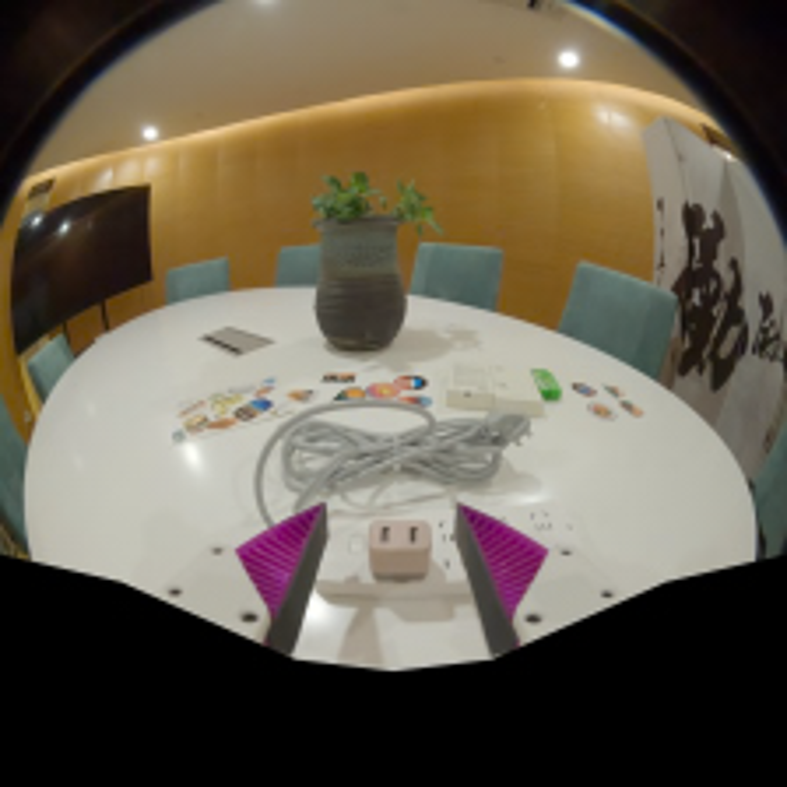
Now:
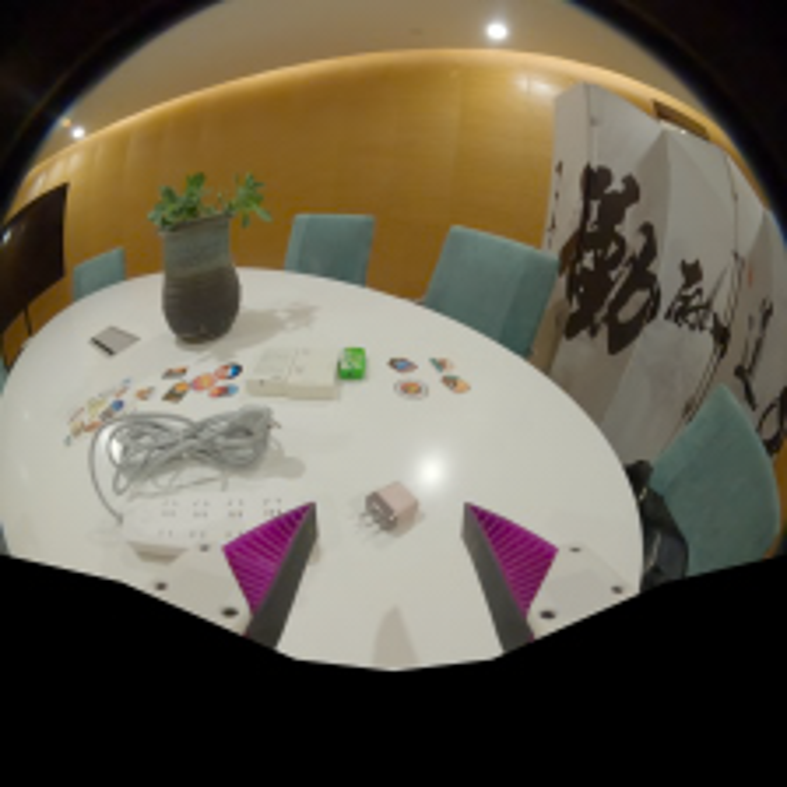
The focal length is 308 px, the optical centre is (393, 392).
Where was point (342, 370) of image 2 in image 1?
[542, 389]
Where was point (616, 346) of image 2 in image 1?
[718, 382]
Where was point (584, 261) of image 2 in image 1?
[694, 299]
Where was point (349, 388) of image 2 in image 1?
[549, 407]
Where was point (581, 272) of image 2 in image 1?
[691, 309]
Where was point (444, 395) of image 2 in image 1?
[628, 419]
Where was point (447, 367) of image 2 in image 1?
[620, 394]
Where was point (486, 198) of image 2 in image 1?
[591, 235]
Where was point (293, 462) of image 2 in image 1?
[526, 477]
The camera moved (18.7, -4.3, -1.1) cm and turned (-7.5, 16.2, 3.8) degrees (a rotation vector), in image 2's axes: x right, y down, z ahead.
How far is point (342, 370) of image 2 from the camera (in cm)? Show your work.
In image 1: (542, 389)
Lens distortion: too large to triangulate
Estimated depth ≈ 52.0 cm
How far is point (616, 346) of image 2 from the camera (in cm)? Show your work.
In image 1: (718, 382)
Lens distortion: too large to triangulate
Estimated depth ≈ 107.5 cm
